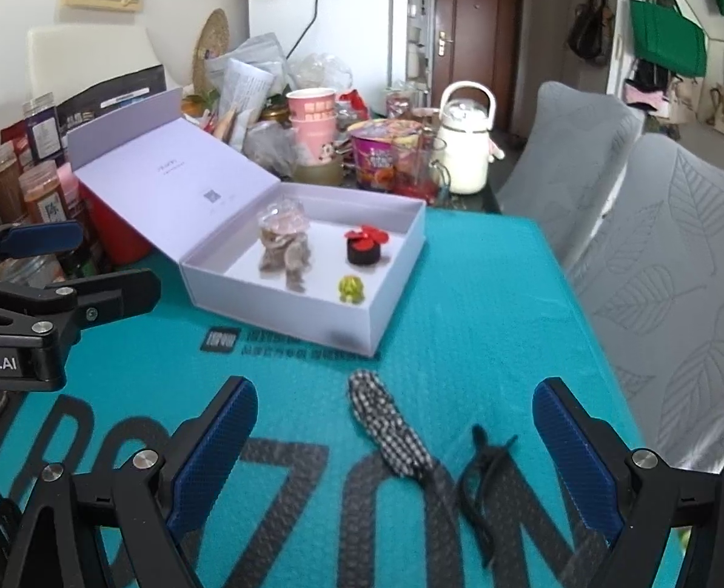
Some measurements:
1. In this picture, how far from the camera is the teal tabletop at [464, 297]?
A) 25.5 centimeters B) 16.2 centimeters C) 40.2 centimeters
C
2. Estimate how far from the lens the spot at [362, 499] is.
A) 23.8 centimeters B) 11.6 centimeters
A
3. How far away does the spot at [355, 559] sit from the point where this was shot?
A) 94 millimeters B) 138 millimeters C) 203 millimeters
C
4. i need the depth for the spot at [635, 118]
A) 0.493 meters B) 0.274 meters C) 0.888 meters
A
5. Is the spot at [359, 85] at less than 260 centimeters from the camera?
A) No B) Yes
B
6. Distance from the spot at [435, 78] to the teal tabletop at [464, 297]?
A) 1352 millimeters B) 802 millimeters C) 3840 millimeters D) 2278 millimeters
C
